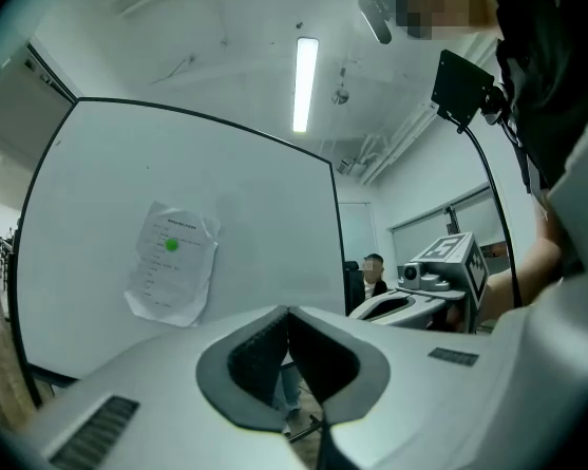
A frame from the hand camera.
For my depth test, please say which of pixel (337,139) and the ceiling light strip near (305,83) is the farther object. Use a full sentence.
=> As for pixel (337,139) and the ceiling light strip near (305,83), the farther away is pixel (337,139).
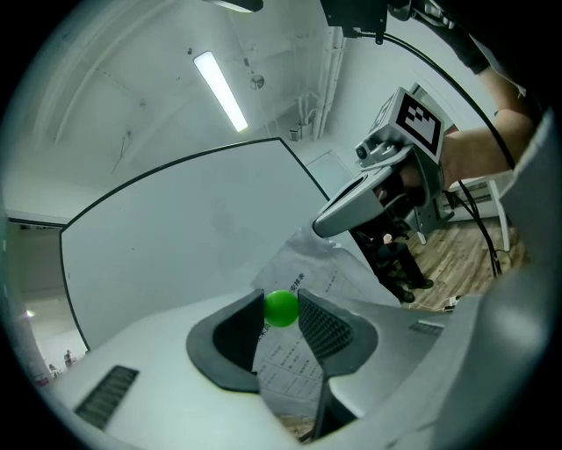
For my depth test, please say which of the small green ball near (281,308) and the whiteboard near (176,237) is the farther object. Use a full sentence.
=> As for the small green ball near (281,308) and the whiteboard near (176,237), the farther away is the whiteboard.
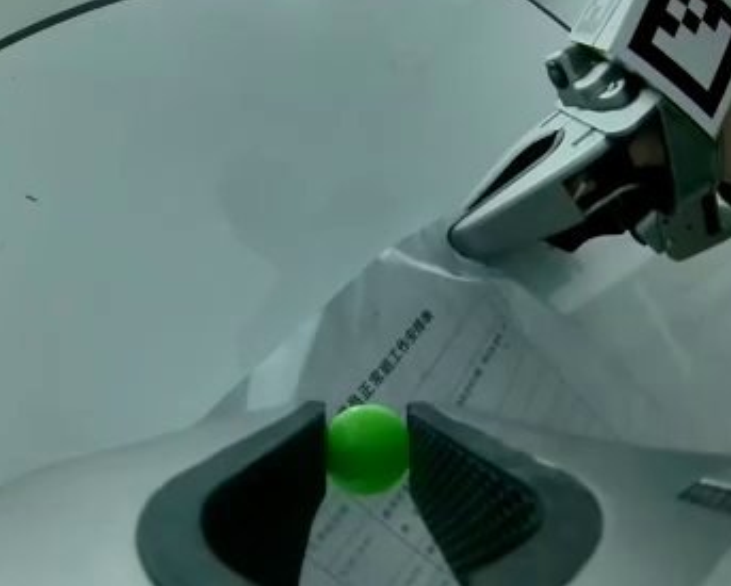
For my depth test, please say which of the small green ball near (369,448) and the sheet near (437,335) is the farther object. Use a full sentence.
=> As for the small green ball near (369,448) and the sheet near (437,335), the farther away is the sheet.
